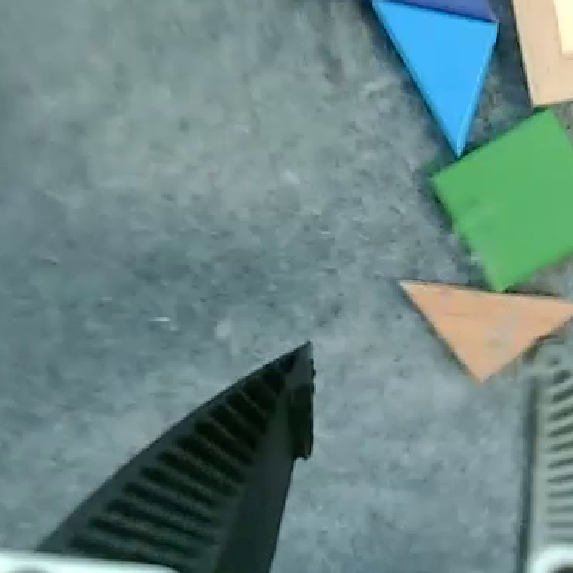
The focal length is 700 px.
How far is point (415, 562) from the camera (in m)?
0.207
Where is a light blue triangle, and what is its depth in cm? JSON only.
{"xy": [446, 56], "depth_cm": 18.8}
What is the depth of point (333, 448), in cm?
21.0
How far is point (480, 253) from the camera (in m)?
0.189
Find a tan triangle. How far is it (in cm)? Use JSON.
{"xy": [488, 325], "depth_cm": 18.9}
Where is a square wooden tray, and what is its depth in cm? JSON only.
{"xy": [567, 62], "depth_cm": 18.2}
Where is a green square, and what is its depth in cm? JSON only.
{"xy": [524, 199], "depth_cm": 18.6}
